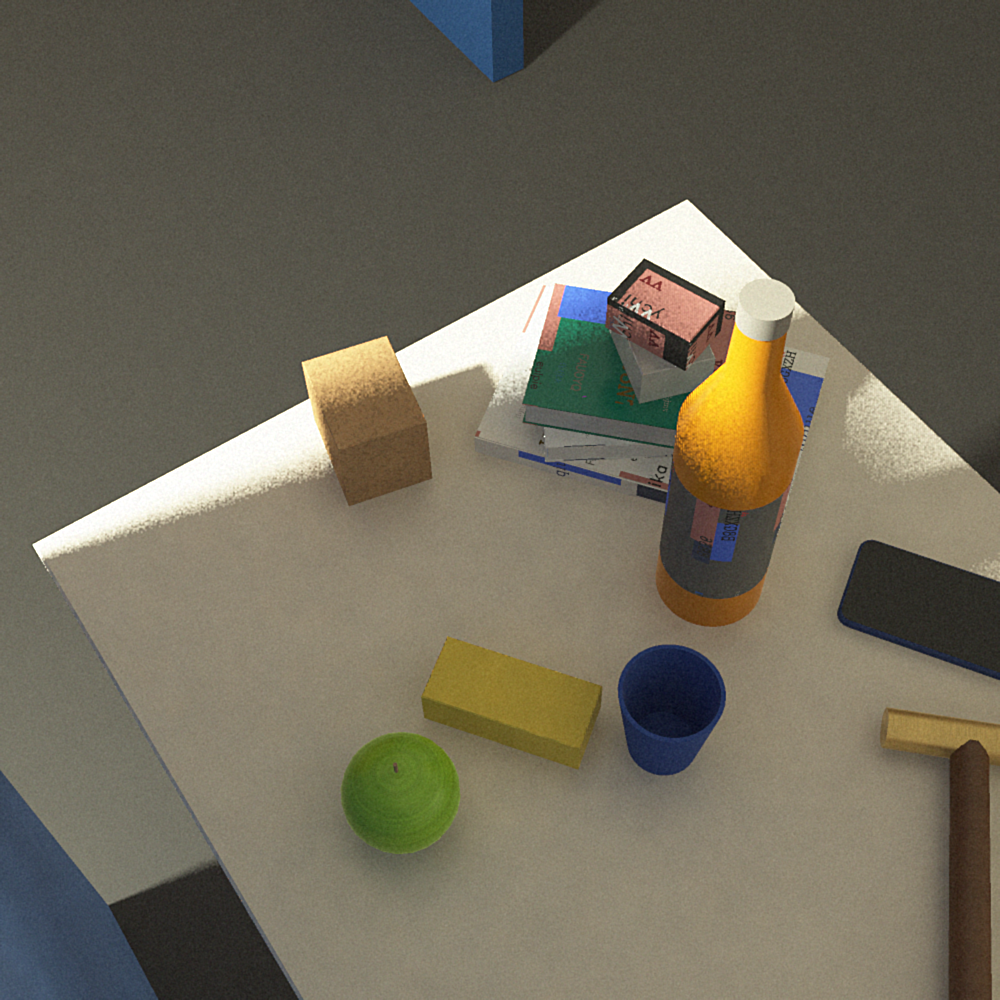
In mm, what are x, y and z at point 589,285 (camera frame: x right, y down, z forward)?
(74, -177, 1174)

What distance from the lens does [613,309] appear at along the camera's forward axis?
1.003 meters

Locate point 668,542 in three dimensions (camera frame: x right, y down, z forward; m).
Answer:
(0.112, 0.028, 0.950)

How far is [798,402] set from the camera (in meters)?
1.080

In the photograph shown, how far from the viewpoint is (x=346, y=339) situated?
201.4cm

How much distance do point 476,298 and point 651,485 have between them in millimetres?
1059

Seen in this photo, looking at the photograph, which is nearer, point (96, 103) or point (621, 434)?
point (621, 434)

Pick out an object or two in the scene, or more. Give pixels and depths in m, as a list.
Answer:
- cup [669, 706]: 0.952 m
- box [368, 420]: 1.011 m

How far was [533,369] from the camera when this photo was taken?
104.8 centimetres

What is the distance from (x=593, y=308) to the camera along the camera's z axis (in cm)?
108.0

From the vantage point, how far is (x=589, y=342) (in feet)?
3.483

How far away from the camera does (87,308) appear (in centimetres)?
205.5

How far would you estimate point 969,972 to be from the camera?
0.840 meters

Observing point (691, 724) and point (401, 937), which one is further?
point (691, 724)

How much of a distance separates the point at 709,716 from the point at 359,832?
0.233 m

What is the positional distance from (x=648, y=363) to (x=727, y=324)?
0.320ft

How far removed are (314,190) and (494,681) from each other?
1.402 meters

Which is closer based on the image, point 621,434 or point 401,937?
point 401,937
